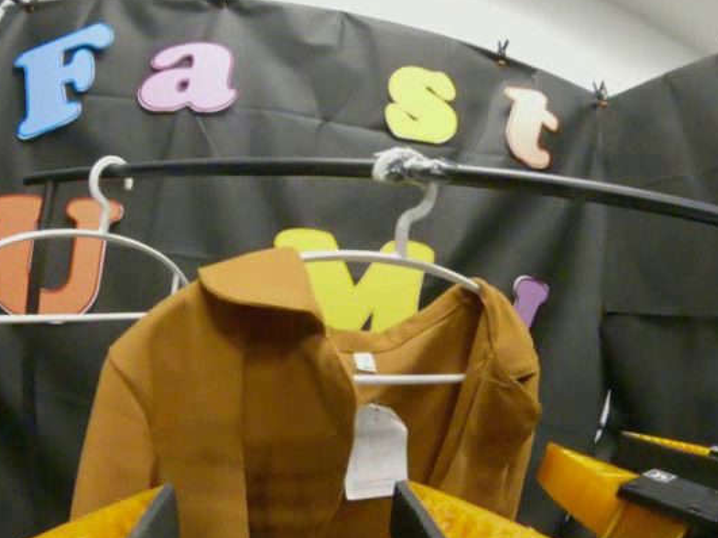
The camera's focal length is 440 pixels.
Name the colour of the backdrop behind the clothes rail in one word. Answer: Black
Judging from the image, how far is the black rail at pixel 579,193 from the point at 156,88 (inches)? Leave out the unit. Answer: 36.1
Would you say the black rail at pixel 579,193 sits under 20 in away from the camera? Answer: Yep
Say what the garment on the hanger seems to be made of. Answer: It seems to be made of woven fabric.
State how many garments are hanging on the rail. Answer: One garment
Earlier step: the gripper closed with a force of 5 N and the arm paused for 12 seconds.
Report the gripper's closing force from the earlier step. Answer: 5 N
the depth at the brown jacket at pixel 254,458 (inches)? Leave out the unit. Answer: 9.4
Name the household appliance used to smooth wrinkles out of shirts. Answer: An iron
